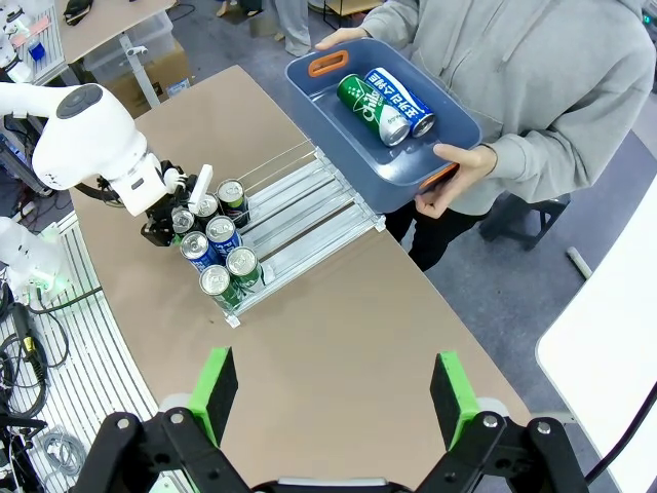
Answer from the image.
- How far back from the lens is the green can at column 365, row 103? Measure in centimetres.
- I'd estimate 57.0 centimetres.
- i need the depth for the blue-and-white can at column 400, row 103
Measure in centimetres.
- It's roughly 55.6 centimetres from the lens.
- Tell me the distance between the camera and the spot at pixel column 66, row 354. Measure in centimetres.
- Its depth is about 78.5 centimetres.
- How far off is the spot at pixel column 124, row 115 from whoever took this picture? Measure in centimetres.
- It's 43.2 centimetres away.
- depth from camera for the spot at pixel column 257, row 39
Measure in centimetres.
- The camera is 223.4 centimetres from the spot at pixel column 257, row 39.
